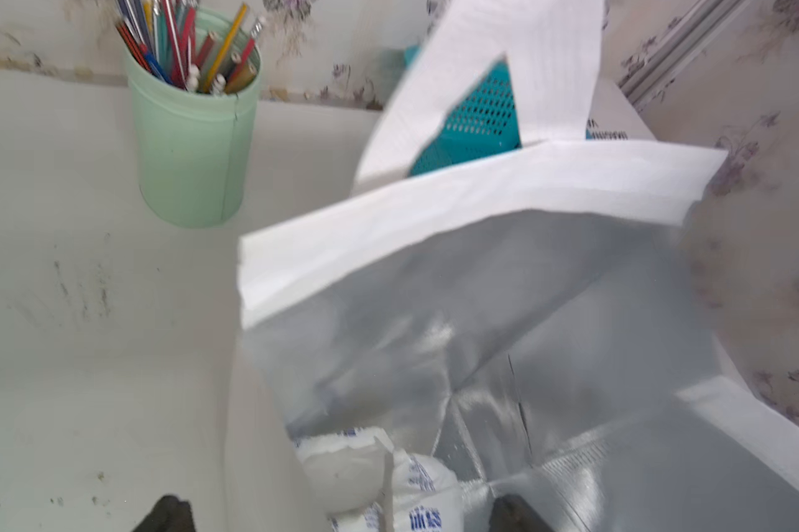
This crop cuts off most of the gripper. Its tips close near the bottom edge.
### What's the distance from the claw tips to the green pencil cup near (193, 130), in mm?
308

